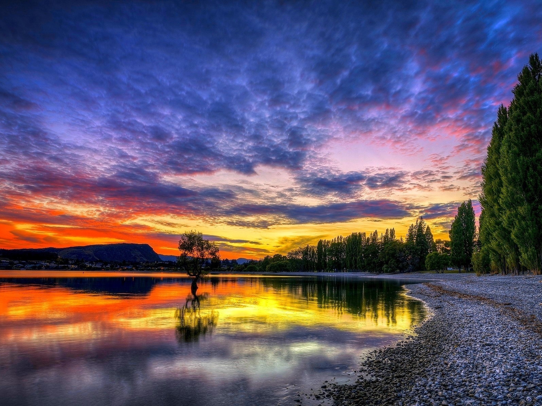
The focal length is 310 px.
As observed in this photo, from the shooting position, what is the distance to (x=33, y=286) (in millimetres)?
63117

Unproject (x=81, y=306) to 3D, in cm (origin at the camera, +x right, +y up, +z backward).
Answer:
(-1952, -1070, -3280)

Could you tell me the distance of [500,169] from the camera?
44.7m

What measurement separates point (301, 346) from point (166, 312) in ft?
56.7

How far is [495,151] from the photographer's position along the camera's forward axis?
52.6 metres

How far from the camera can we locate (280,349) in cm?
1595

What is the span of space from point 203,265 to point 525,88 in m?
62.2

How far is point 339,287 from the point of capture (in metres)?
66.0

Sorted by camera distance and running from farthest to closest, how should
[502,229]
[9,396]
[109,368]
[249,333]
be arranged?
[502,229] → [249,333] → [109,368] → [9,396]

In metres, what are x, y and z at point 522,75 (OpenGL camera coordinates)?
(39.06, 19.70, -46.61)

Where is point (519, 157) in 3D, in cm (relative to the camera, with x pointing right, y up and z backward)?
(3375, 612, -4077)

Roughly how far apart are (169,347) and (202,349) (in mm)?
1876

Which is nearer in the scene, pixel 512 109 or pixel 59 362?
pixel 59 362

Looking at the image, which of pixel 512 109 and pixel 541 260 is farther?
pixel 512 109

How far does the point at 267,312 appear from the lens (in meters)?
29.6

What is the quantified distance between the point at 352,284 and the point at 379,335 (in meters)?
63.4

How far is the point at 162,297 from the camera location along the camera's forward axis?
1737 inches

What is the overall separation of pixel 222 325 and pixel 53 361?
10796 mm

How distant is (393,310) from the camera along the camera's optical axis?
93.8ft

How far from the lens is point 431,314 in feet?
82.9

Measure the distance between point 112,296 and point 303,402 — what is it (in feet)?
143

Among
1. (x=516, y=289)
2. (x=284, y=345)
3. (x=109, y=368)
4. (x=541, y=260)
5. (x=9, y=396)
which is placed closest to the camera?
(x=9, y=396)

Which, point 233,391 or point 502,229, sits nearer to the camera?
point 233,391
